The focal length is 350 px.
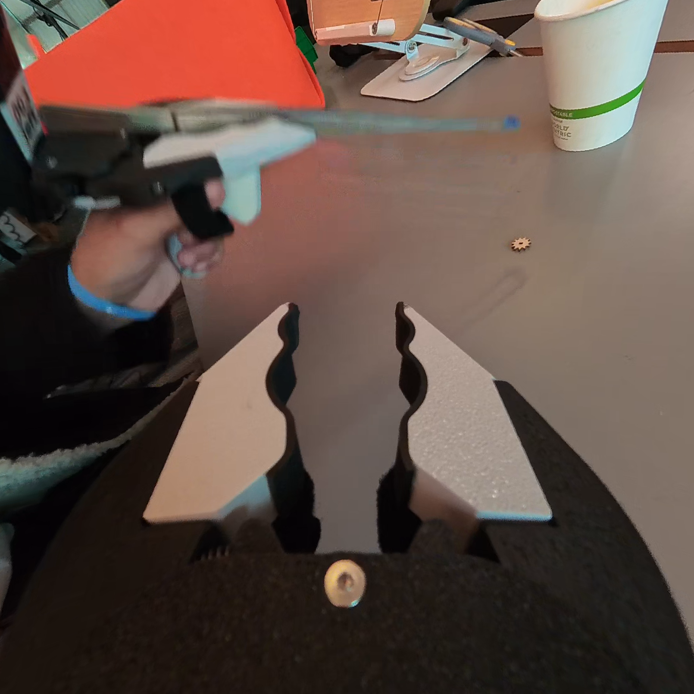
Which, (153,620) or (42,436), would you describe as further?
(42,436)

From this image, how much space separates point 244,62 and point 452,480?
0.731 metres

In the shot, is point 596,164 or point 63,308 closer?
point 63,308

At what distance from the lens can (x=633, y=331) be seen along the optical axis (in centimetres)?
21.2

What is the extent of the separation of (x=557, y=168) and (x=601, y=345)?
0.201 metres

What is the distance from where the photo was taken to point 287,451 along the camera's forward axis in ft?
0.244

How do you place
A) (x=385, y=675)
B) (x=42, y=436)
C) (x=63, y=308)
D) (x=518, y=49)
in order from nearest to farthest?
(x=385, y=675)
(x=63, y=308)
(x=42, y=436)
(x=518, y=49)

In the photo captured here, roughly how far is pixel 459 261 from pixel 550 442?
0.850ft

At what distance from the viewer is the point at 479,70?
50.7cm

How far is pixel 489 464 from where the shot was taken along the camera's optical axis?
2.79 inches

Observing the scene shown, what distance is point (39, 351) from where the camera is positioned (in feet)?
0.855

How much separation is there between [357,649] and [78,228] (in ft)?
18.236

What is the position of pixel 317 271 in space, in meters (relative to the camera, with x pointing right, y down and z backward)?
(-0.033, -0.087, -0.396)

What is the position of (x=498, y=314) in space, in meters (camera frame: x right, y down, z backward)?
(0.115, -0.025, -0.260)

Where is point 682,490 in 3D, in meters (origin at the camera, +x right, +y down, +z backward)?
(0.159, 0.067, -0.162)

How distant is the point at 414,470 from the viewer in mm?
70

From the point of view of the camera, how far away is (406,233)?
0.364 m

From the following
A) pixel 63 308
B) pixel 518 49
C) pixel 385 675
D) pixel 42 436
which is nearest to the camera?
pixel 385 675

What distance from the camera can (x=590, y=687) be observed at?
41 millimetres

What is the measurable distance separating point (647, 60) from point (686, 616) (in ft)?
1.206

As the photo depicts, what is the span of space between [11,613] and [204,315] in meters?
0.307

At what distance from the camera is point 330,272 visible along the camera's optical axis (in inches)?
15.15
